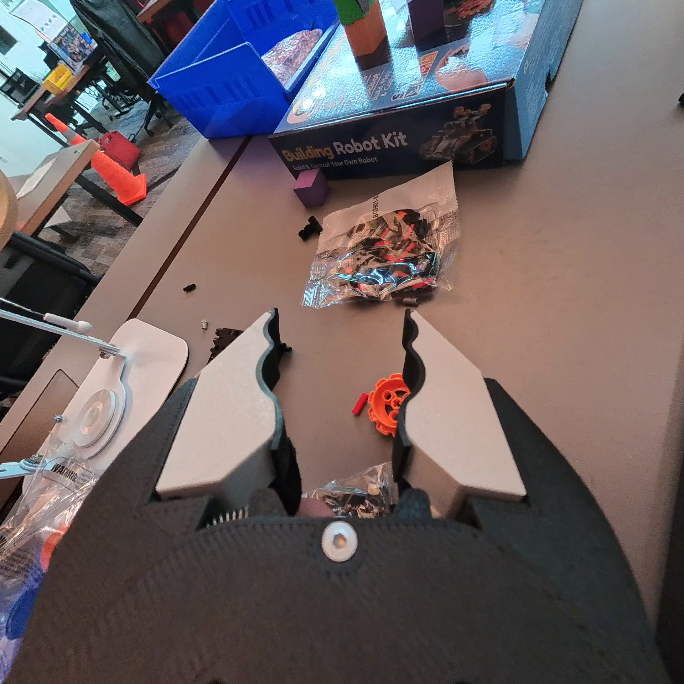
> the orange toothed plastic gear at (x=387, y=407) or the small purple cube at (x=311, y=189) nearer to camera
The orange toothed plastic gear.
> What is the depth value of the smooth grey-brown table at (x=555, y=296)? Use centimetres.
17.5 cm.
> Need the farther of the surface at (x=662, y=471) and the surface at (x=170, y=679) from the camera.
The surface at (x=662, y=471).
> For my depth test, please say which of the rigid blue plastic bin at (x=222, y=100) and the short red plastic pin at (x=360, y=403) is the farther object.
The rigid blue plastic bin.
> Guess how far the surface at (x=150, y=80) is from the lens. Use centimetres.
45.2 cm.
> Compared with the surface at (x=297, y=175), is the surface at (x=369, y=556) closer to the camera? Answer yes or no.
Yes.
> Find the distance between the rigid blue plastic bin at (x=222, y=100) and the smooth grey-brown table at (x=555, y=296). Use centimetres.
49.5 cm.
